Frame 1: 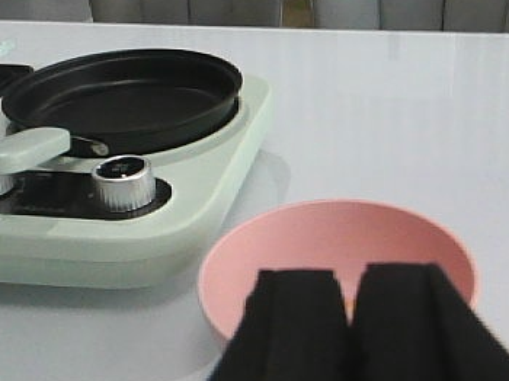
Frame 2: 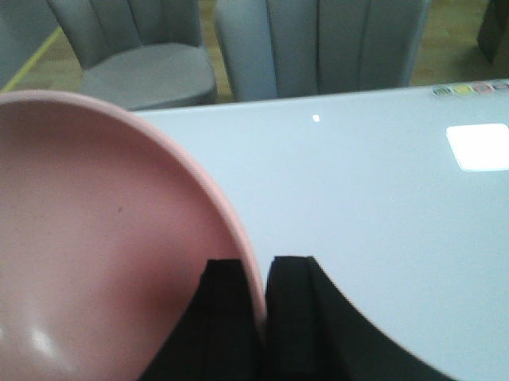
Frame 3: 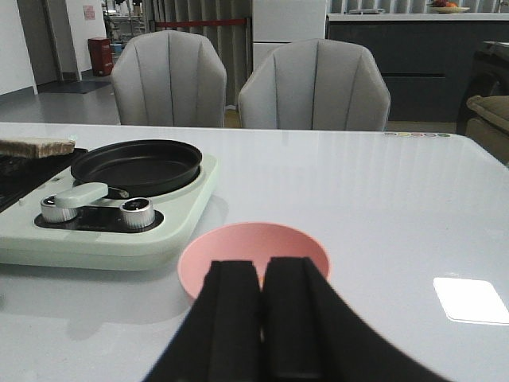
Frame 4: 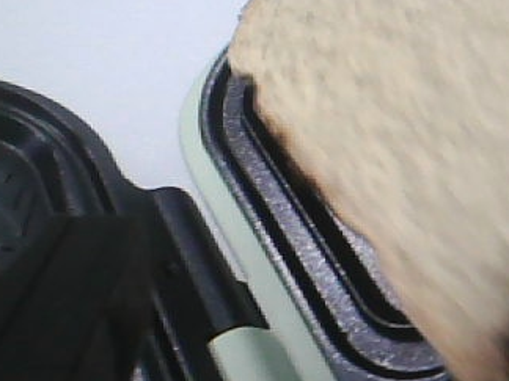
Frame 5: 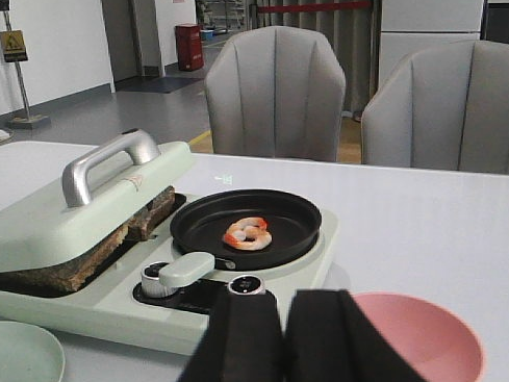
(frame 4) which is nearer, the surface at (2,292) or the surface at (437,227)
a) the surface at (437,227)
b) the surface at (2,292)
b

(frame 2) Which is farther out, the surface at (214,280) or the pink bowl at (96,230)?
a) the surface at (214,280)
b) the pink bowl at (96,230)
b

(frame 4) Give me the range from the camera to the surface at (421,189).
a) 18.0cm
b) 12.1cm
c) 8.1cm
a

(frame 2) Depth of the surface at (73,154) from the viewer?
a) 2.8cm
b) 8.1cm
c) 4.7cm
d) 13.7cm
d

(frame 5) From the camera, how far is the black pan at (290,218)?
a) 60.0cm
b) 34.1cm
a

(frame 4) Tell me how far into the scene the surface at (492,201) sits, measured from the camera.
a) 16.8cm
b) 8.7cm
a

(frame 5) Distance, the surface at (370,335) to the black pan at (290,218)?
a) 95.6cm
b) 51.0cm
b

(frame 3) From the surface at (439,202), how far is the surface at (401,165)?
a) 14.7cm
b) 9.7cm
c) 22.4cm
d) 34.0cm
a

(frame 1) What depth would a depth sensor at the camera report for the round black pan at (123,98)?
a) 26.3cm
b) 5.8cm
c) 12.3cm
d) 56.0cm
d

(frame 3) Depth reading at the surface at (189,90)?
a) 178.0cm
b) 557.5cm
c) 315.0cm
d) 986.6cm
a

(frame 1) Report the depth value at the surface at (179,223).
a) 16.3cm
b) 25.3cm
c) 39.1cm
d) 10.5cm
c

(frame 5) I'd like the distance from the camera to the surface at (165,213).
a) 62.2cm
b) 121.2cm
a

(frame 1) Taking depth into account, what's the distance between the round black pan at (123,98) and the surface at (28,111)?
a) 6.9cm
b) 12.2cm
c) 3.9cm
a

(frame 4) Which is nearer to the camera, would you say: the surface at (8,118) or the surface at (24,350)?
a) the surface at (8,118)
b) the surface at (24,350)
b

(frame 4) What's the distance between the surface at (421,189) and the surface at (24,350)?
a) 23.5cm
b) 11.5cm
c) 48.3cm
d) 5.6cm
b

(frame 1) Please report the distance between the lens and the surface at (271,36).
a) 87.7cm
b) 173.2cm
a

